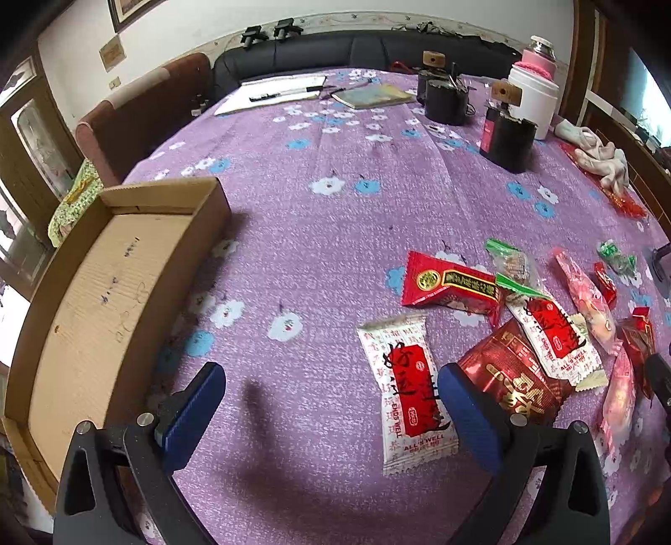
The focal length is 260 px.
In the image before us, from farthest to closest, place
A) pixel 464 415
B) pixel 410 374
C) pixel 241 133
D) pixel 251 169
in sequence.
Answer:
1. pixel 241 133
2. pixel 251 169
3. pixel 410 374
4. pixel 464 415

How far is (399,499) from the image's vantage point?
3.42 inches

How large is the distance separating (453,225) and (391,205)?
48mm

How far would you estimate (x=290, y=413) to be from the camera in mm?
114

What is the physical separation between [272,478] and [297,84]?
1.870ft

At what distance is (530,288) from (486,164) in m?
0.155

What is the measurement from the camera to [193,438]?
0.071m

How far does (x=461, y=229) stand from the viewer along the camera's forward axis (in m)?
0.163

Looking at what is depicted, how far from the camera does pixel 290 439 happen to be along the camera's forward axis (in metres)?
0.107

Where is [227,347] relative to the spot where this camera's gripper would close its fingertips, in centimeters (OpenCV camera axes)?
(-5.8, -0.2, 0.4)

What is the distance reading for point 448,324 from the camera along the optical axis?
13.1cm

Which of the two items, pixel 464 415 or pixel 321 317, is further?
pixel 321 317

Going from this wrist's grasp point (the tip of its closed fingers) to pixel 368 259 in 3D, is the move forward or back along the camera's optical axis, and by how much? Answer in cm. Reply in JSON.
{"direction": "forward", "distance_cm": 2.6}

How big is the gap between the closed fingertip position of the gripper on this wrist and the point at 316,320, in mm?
21

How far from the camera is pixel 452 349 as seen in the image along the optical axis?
12.3 centimetres

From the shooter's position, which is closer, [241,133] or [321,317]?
[321,317]

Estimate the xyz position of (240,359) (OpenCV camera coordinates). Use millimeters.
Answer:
(-50, 38, 130)

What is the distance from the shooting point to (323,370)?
0.408 feet

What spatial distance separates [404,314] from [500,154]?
20.1 cm

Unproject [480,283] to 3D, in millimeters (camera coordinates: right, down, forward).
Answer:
(81, -3, 123)

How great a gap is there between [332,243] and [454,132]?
0.230 metres

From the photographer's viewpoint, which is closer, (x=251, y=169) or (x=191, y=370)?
(x=191, y=370)

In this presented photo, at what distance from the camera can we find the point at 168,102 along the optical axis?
2.932ft

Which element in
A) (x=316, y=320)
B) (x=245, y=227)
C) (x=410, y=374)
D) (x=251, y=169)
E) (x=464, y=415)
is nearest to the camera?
(x=464, y=415)

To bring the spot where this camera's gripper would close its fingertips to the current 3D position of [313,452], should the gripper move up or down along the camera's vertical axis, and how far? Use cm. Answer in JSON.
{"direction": "down", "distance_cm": 4.2}

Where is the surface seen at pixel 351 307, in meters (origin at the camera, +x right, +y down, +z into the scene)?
(0.011, 0.010, 0.141)

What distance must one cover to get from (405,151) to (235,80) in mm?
1417
